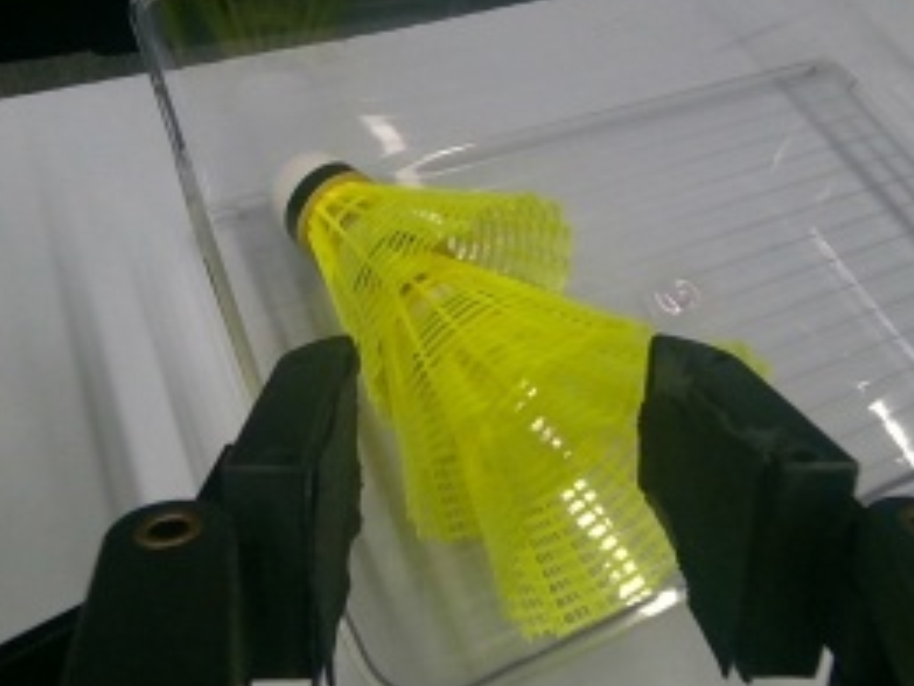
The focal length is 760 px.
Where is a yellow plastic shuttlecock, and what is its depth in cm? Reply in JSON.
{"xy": [502, 369], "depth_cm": 12.9}
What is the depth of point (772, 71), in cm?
29.1
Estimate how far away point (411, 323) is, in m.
0.145
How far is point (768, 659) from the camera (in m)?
0.080
